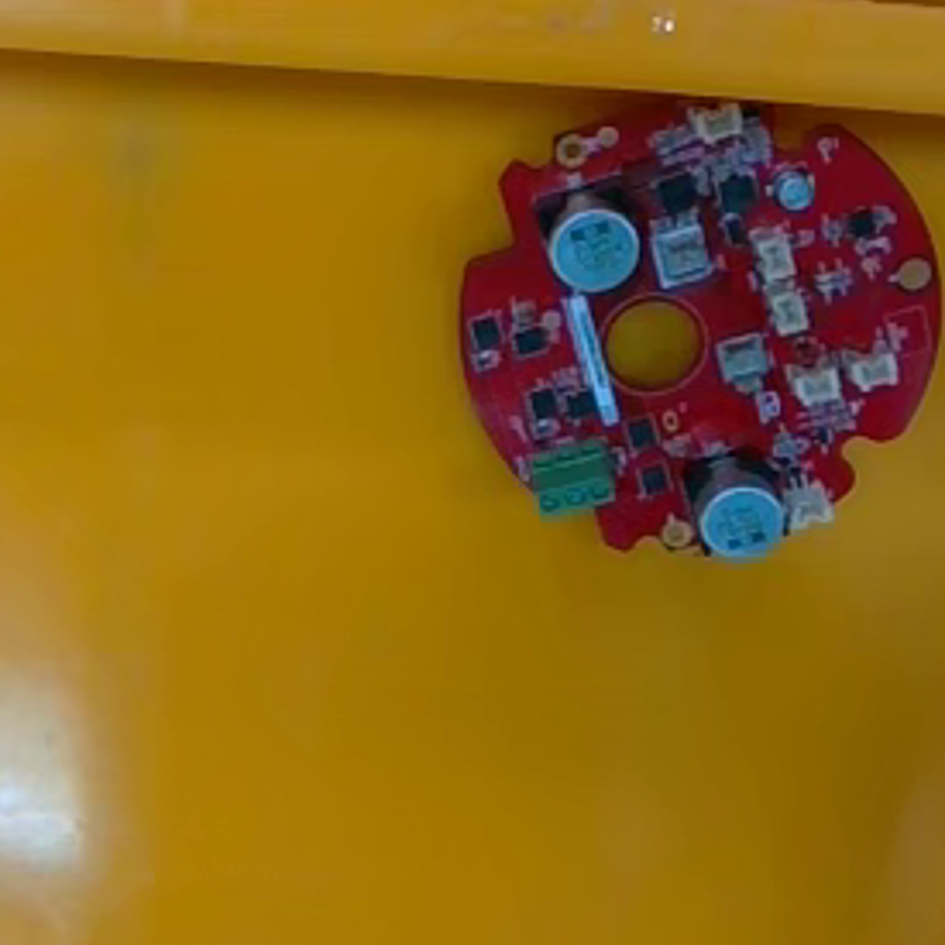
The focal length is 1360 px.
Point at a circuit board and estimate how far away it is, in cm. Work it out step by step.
Position in the image: (809, 300)
Opposite edges: (460, 307), (936, 349)
Size in pixels = √((936 − 460)² + (349 − 307)²) = 478 px
Real size ≈ 9.3 cm
Depth = focal length × real size / size in pixels = 1360 × 9.3 / 478 = 26.5 cm
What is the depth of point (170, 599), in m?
0.291
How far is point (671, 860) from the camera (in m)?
0.319
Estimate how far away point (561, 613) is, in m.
0.295
